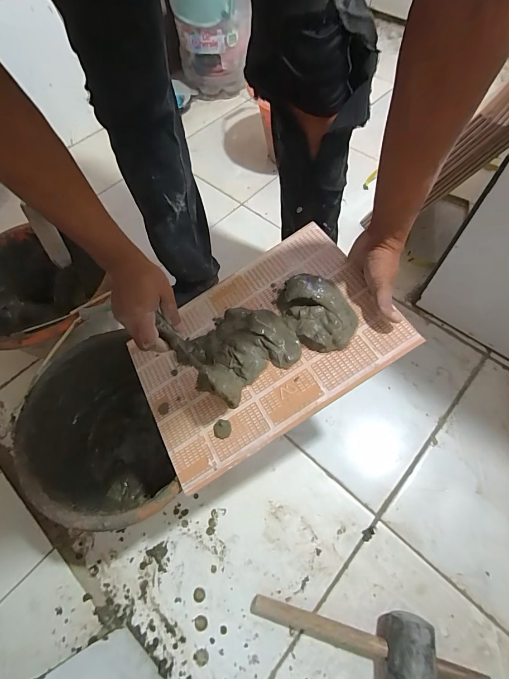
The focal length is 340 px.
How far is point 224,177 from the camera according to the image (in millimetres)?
1016

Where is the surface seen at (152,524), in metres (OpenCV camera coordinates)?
(-0.174, 0.316, 0.577)

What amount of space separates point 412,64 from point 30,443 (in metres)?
0.613

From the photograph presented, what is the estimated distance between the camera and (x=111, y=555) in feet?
1.822

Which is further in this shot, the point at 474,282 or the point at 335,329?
the point at 474,282

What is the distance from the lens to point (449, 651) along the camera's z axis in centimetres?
48.4

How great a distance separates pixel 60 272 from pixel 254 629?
2.342ft

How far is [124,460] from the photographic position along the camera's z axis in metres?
0.583

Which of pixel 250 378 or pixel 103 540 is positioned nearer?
pixel 250 378

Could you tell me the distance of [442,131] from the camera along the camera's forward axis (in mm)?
309

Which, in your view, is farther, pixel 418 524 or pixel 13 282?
pixel 13 282

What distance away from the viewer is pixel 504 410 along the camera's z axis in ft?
2.124

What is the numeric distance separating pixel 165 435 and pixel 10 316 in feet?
1.534

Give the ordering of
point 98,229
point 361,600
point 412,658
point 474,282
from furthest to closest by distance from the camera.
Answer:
point 474,282 → point 361,600 → point 412,658 → point 98,229

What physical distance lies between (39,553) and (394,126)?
768mm

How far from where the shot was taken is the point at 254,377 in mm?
450

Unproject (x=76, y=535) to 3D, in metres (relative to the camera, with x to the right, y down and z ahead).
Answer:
(-0.303, 0.332, 0.575)

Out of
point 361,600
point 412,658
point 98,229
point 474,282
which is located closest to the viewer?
point 98,229

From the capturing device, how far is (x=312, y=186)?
53.8 cm

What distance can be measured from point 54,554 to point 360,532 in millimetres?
497

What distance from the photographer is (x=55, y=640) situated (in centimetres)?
49.0

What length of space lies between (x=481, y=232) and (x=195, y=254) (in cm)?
52.6

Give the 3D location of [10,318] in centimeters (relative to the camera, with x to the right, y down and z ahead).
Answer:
(-48.9, -4.3, 67.7)
